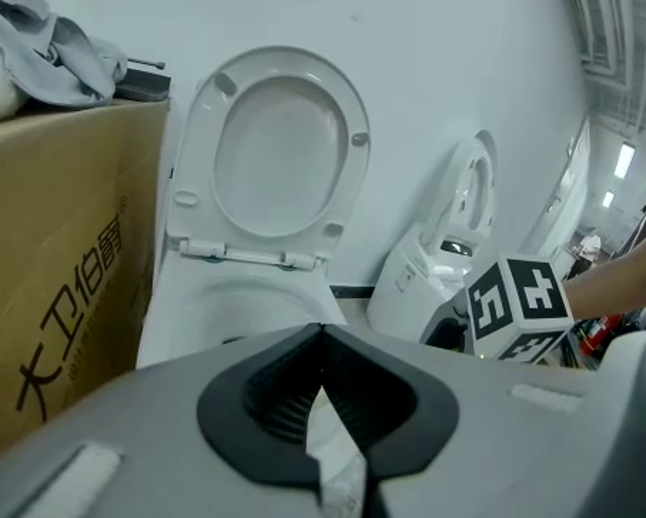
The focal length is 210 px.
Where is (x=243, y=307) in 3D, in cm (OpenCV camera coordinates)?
(-18.1, 11.4, 47.8)

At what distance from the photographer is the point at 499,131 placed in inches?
31.60

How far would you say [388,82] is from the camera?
51.4cm

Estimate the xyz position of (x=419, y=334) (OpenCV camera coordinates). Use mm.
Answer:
(365, 294, 777)

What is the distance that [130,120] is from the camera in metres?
0.230

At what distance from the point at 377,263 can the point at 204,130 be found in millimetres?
874

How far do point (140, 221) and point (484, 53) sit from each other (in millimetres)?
1338

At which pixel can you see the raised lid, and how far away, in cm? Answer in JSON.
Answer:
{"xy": [285, 147], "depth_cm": 35.0}

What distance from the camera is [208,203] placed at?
33.8 centimetres

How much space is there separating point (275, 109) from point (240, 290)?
1.220 ft

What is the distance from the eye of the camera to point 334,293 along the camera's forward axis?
105.0cm

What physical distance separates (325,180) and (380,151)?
37.7cm

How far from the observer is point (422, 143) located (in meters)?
0.696

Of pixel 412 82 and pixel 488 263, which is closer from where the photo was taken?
pixel 488 263

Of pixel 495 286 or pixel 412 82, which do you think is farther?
pixel 412 82

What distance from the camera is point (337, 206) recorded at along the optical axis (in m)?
0.440

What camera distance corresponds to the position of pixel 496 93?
655 mm

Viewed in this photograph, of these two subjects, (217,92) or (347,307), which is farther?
(347,307)
